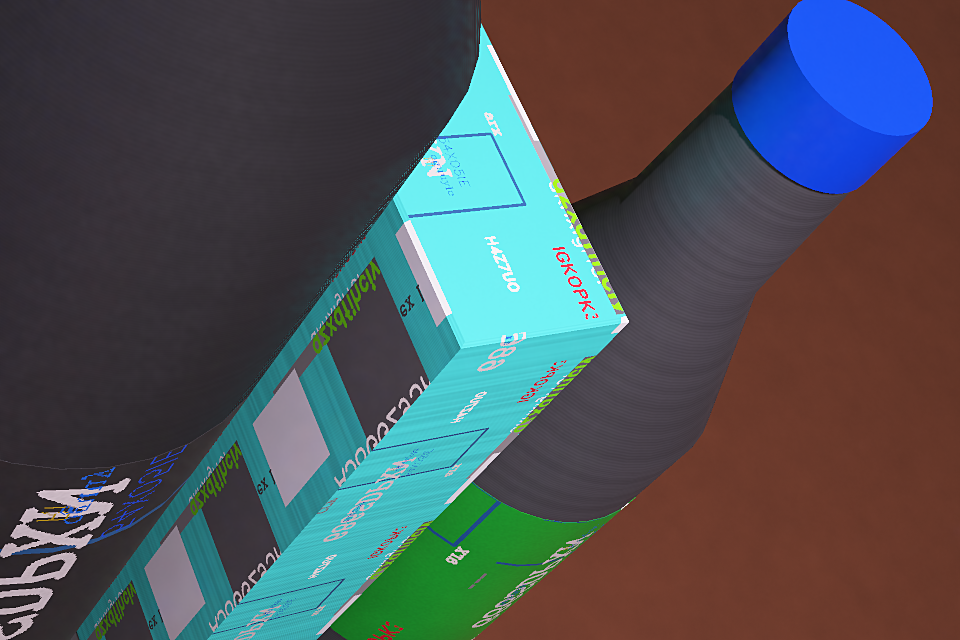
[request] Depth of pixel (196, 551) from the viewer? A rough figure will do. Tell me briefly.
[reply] The estimated depth of pixel (196, 551) from the camera is 38 cm.
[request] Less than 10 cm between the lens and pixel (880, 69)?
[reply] no
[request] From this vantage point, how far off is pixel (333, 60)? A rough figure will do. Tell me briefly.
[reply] The z-distance from the camera to pixel (333, 60) is 23 cm.
